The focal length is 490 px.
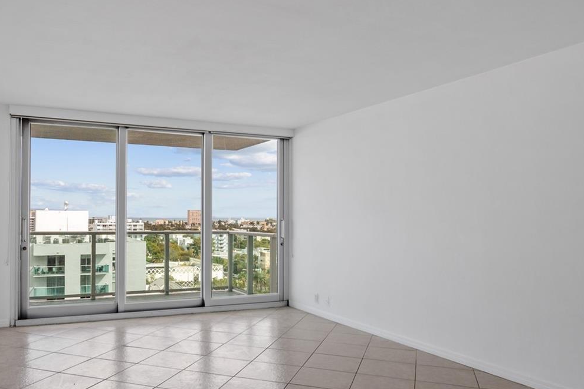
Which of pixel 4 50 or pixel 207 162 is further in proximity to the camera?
pixel 207 162

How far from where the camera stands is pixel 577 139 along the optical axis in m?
3.69

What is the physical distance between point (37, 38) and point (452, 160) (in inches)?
138

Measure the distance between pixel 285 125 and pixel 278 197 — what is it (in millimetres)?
1004

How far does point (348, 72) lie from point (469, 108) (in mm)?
1093

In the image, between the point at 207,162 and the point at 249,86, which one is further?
the point at 207,162

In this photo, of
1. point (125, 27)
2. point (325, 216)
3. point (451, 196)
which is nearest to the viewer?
point (125, 27)

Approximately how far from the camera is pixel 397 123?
5194 mm

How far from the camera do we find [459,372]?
4.19 m

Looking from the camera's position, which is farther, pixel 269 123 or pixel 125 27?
pixel 269 123

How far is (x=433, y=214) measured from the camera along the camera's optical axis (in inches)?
188

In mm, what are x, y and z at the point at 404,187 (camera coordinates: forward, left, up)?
(5076, -1094, 68)

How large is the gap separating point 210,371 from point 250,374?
1.07 ft

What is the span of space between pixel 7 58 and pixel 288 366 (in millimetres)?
3337

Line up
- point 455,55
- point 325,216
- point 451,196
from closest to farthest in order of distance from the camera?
1. point 455,55
2. point 451,196
3. point 325,216

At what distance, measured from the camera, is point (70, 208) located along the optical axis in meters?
5.55

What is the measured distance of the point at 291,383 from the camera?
12.1 feet

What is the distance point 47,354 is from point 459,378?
3.47 meters

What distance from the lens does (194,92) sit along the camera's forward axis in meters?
4.76

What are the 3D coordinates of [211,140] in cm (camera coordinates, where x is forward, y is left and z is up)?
(644, 107, 71)

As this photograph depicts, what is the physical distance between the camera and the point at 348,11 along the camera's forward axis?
298cm

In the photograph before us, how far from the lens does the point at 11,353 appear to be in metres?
4.10

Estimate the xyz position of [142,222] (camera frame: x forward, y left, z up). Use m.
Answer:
(5.97, 1.87, -0.35)
